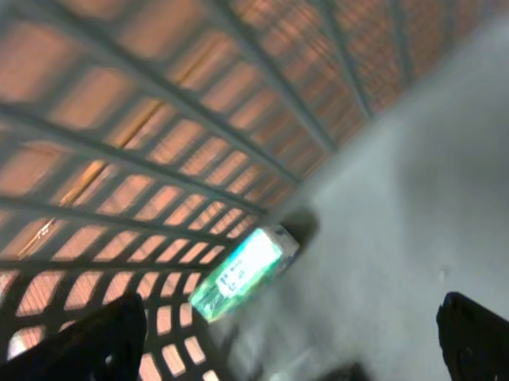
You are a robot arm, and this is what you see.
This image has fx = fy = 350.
The side of the gripper that the pale green packet is on is the left.
The distance between the lens and the pale green packet is twenty-three centimetres.
